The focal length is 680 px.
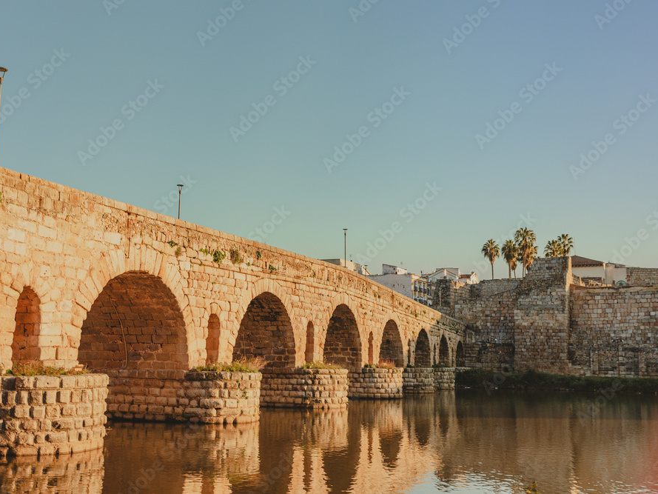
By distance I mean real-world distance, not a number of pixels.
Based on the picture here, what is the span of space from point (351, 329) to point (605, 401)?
12319 millimetres

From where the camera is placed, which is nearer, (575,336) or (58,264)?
(58,264)

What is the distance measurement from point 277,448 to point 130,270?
4.47 meters

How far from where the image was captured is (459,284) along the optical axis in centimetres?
5321

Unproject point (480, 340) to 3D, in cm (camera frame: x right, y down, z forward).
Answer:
(1058, 651, 4775)

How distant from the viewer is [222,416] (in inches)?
596

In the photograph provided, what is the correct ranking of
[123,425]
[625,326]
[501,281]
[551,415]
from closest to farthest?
[123,425], [551,415], [625,326], [501,281]

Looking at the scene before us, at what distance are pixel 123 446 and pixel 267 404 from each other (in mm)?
8809

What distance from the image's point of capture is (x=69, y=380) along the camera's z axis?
419 inches

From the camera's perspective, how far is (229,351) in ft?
53.9

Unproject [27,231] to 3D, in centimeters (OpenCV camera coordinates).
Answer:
(-489, -25, 1097)

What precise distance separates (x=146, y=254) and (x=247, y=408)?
440cm

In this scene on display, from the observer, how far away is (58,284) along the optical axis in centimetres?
1156

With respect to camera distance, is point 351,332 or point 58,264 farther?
point 351,332

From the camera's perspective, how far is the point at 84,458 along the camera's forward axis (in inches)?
412

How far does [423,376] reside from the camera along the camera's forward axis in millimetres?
31924

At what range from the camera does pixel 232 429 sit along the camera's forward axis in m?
14.7

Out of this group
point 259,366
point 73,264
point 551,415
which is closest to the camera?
point 73,264

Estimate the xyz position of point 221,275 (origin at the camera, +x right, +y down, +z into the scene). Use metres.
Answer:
(-2.58, 0.69, 16.33)

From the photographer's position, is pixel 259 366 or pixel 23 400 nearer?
pixel 23 400

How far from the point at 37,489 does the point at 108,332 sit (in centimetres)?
756

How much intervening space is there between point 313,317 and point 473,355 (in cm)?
2894

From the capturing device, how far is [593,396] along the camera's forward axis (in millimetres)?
33643
